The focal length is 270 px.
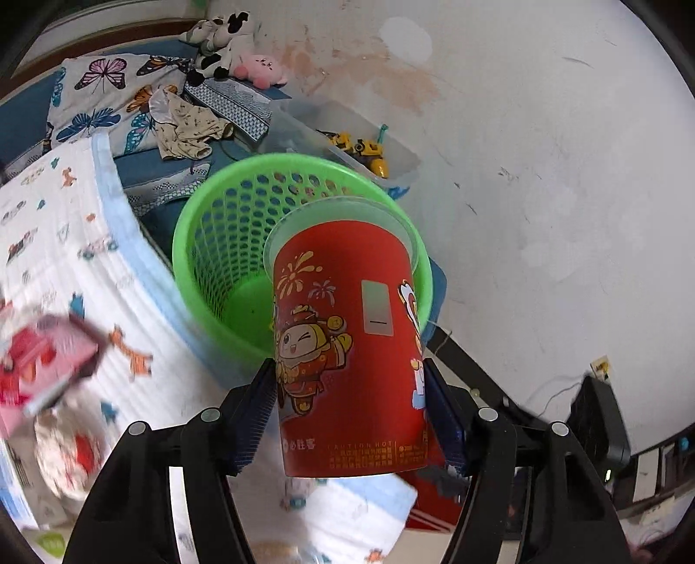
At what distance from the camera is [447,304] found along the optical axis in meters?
1.013

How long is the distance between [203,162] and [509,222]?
3.219ft

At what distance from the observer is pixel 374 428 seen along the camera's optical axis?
0.083 m

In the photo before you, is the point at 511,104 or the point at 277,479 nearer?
the point at 277,479

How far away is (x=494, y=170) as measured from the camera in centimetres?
65.1

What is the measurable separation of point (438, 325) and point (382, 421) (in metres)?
1.081

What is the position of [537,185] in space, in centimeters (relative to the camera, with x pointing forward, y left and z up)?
(59.6, -56.6, 32.9)

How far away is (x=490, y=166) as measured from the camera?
651 millimetres

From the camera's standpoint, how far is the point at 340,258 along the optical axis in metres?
0.111

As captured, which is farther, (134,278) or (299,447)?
(134,278)

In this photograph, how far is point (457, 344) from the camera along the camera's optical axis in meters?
1.090

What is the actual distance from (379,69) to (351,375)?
93.0 centimetres

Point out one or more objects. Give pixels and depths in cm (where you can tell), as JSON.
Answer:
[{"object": "pink pack", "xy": [39, 360]}, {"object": "red paper cup", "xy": [348, 347], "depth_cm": 9.4}, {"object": "green mesh basket", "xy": [209, 242]}]

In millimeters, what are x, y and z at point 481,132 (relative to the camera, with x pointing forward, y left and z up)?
(604, -393, 479)

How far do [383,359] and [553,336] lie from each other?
42.42 inches

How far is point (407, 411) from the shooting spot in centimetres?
9.0

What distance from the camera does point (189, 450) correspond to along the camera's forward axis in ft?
0.181

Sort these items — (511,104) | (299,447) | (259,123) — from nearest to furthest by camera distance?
(299,447) < (511,104) < (259,123)
